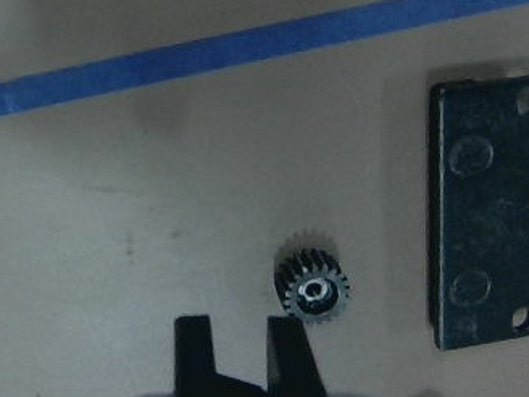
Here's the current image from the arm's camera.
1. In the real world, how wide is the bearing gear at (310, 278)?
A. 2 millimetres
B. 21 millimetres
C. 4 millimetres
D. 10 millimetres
B
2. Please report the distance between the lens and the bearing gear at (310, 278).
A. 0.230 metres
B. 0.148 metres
A
